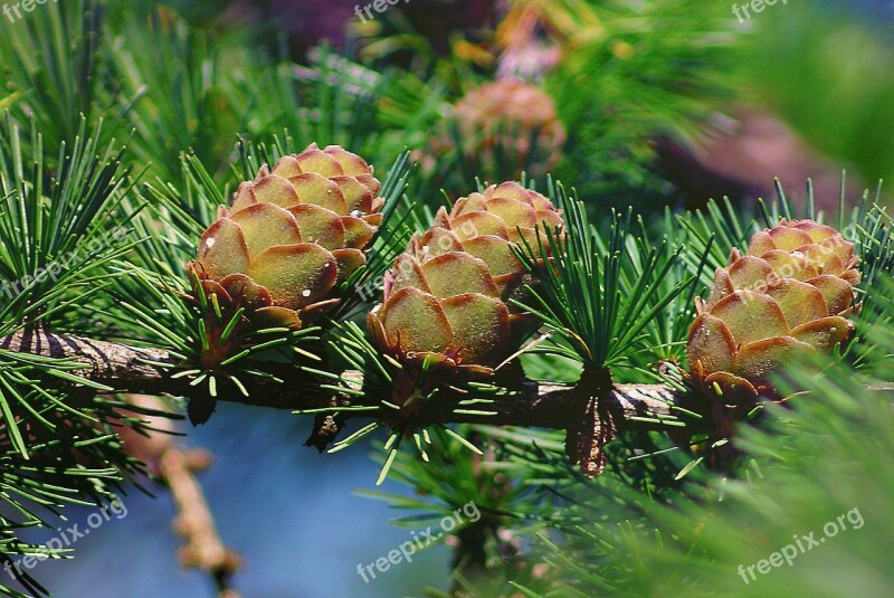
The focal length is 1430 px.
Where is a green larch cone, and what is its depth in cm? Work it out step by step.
Location: (291, 236)
Opposite edges: (210, 332), (371, 167)
Apparent size = sqrt((371 - 210)^2 + (332 - 167)^2) = 231 px
Real size ≈ 2.9 cm
Depth = focal length * real size / apparent size = 1430 * 2.9 / 231 = 18.0 cm
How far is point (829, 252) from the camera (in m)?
0.181
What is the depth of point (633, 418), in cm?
18.2
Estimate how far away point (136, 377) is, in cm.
18.0
